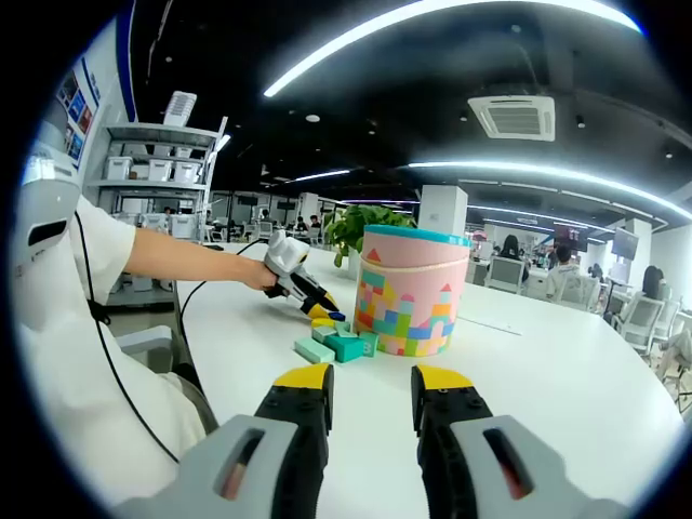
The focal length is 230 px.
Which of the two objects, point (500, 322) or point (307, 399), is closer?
point (307, 399)

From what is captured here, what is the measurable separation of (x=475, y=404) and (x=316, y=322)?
1.191 feet

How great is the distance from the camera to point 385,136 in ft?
11.11

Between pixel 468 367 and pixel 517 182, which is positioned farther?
pixel 517 182

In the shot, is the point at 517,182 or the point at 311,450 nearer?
the point at 311,450

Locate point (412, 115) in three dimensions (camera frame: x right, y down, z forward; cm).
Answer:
(66.1, -203.1, 257.5)

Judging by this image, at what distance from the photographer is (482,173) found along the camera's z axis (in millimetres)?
4166

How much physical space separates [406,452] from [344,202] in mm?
5740

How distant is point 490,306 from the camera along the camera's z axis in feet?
2.30

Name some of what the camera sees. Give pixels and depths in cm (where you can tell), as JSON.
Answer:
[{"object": "bucket", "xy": [410, 290], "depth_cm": 33.2}, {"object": "plant", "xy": [361, 226]}, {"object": "green blocks", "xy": [334, 346], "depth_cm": 31.7}]

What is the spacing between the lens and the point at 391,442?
167 mm

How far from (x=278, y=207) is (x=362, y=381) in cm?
619.6

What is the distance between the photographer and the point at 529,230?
4766 mm

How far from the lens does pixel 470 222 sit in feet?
18.11

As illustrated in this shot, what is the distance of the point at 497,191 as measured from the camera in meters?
4.81

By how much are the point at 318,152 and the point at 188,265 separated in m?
4.76

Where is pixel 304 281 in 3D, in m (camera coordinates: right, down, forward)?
(-0.126, 0.038, 0.470)

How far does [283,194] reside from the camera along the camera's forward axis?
571.1 cm
